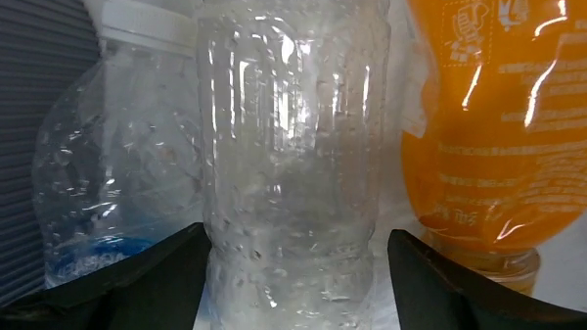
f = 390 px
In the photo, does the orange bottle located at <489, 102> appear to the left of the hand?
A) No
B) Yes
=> A
